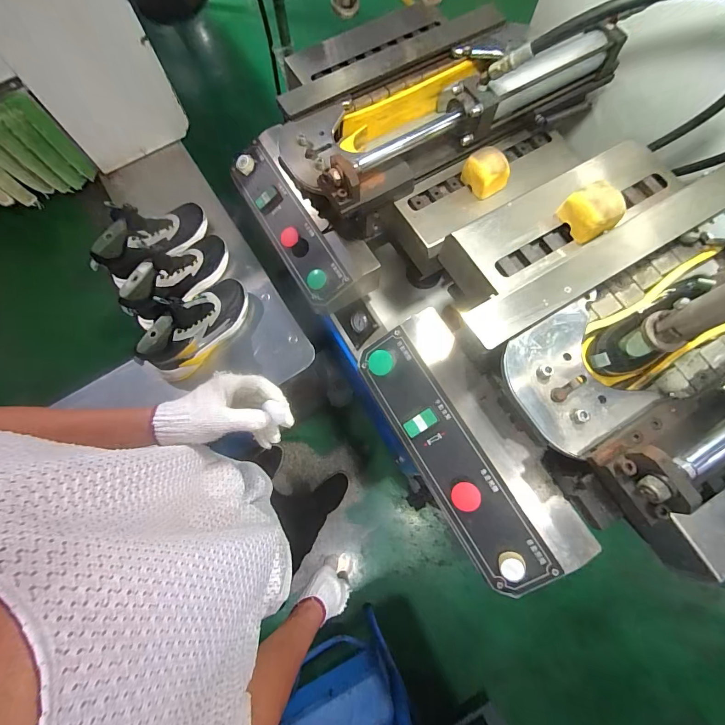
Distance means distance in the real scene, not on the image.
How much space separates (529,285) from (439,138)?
1.077 feet

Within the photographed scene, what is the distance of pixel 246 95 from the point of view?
6.106 ft

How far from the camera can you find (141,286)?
738mm

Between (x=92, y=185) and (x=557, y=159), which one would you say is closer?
(x=557, y=159)

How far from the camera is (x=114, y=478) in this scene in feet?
1.018

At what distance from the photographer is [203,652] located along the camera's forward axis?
0.919ft

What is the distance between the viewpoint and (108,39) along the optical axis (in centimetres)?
74.5

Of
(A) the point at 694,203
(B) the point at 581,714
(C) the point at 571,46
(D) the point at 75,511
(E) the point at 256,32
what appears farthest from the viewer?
(E) the point at 256,32

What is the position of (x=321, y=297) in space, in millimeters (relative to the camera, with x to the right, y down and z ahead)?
(-81, -131, 730)

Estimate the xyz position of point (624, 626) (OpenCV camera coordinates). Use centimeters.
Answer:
(85.4, 86.0, 119.0)

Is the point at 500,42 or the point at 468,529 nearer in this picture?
the point at 468,529

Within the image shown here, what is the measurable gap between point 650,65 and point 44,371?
1349mm

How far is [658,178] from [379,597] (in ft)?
4.485

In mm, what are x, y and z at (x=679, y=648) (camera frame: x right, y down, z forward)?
(1011, 913, 1164)

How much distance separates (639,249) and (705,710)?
1494mm

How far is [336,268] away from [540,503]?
1.739 ft

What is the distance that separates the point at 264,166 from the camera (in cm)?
78.3

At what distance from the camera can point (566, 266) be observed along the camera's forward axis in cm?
49.2

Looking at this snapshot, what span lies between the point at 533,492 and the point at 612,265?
1.068 ft

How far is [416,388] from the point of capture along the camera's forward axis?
56.8 centimetres

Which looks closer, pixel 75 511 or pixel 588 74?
pixel 75 511

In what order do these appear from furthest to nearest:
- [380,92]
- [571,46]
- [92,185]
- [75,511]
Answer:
[92,185], [380,92], [571,46], [75,511]

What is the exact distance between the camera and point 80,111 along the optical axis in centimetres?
82.7
